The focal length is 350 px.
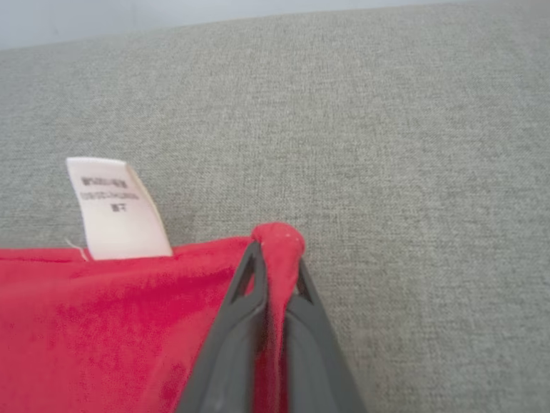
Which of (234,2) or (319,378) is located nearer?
(319,378)

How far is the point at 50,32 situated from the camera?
0.41m

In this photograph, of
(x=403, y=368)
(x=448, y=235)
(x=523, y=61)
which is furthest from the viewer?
(x=523, y=61)

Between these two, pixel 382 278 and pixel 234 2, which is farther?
pixel 234 2

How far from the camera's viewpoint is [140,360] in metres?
0.10

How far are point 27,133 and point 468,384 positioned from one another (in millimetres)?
215

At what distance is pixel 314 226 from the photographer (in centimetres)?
12.0

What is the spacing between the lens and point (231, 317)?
0.247 ft

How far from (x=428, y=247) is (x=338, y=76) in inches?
3.89

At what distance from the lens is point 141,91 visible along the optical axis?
188 mm

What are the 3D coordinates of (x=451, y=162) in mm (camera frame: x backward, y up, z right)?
(-128, 16, 65)

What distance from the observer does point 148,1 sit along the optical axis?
382 millimetres

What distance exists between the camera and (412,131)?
0.14 metres

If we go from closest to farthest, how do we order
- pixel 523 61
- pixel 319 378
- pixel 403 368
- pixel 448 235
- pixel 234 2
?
1. pixel 319 378
2. pixel 403 368
3. pixel 448 235
4. pixel 523 61
5. pixel 234 2

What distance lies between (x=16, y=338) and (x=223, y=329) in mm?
82

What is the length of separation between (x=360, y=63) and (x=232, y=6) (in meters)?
0.26

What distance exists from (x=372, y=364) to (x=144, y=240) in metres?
0.08

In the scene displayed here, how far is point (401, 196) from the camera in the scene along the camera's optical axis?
122 mm

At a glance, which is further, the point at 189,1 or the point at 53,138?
the point at 189,1

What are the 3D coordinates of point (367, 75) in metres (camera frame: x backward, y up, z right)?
(-0.168, 0.061, 0.043)

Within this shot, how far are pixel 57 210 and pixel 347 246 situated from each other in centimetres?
11.5

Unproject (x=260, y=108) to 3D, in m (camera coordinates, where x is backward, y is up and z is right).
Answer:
(-0.164, 0.044, -0.007)

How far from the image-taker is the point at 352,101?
0.16 metres
